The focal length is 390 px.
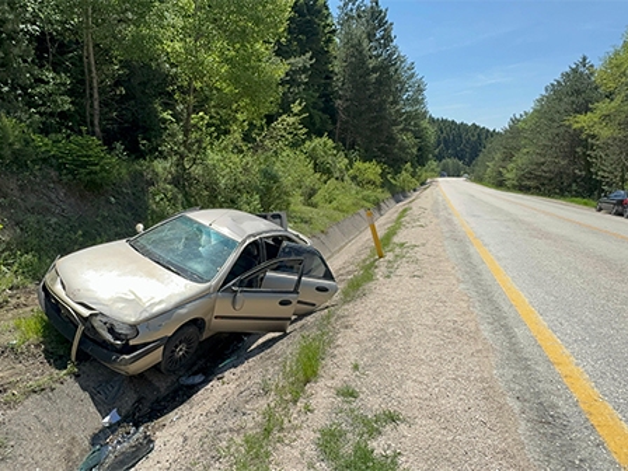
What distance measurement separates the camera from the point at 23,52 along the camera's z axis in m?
8.67

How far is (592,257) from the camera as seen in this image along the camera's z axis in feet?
27.4

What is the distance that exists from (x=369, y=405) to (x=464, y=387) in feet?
2.58

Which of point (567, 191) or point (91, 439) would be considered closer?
point (91, 439)

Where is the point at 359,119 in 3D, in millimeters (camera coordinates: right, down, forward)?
(3936, -10408, 36209)

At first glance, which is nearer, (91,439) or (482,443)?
(482,443)

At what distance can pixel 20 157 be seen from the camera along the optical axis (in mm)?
7679

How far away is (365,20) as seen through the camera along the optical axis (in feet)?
129

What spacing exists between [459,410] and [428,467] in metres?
0.65

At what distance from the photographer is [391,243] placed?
10.5m

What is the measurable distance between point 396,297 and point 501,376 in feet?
7.28

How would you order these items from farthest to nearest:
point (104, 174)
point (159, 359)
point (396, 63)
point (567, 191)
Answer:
point (567, 191)
point (396, 63)
point (104, 174)
point (159, 359)

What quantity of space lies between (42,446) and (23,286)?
10.5ft

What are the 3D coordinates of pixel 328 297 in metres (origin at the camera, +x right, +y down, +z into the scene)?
(0.22, 1.04, 6.63)

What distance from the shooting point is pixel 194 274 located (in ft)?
15.6

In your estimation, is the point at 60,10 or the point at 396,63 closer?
the point at 60,10

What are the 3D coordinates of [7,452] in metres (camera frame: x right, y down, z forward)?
(-2.63, 1.87, 3.11)

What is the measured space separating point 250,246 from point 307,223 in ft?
29.7

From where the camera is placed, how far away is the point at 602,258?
8210mm

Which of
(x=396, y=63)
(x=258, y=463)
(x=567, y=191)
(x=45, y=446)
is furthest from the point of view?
(x=567, y=191)

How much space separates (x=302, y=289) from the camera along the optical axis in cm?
609

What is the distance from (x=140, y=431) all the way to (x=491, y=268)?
598 centimetres

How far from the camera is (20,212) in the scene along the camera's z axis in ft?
22.4
